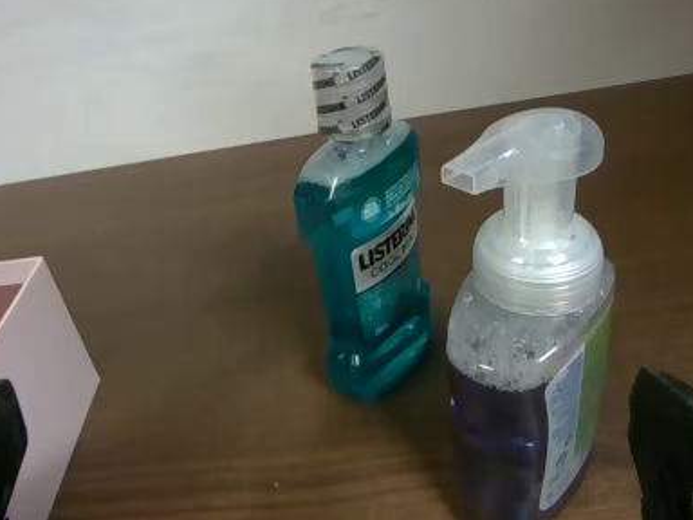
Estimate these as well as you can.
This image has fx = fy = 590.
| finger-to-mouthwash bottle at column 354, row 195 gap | 16.2 centimetres |
